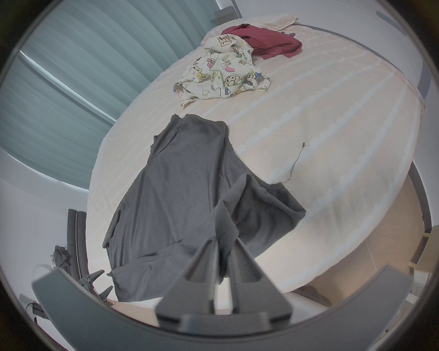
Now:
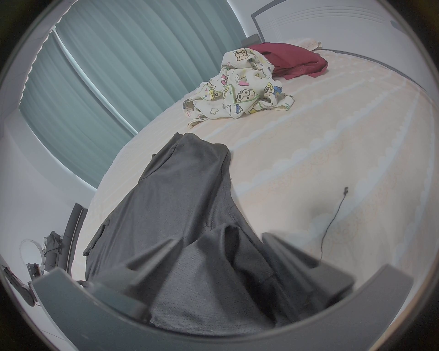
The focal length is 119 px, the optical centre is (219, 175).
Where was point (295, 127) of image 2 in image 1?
[272, 105]
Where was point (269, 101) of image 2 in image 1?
[251, 84]
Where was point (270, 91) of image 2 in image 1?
[252, 77]
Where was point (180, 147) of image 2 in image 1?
[184, 126]
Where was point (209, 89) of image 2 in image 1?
[196, 72]
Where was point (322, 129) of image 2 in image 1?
[291, 106]
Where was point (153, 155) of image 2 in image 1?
[155, 136]
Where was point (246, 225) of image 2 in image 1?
[247, 169]
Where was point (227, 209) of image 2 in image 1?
[234, 163]
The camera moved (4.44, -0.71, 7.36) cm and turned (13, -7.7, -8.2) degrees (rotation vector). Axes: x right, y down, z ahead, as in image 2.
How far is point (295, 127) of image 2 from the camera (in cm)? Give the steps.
Same point in image 1: (272, 105)
Lens distortion: too large to triangulate
Depth ≈ 15.2 cm
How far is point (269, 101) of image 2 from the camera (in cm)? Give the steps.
Same point in image 1: (251, 84)
Lens distortion: too large to triangulate
Depth ≈ 19.4 cm
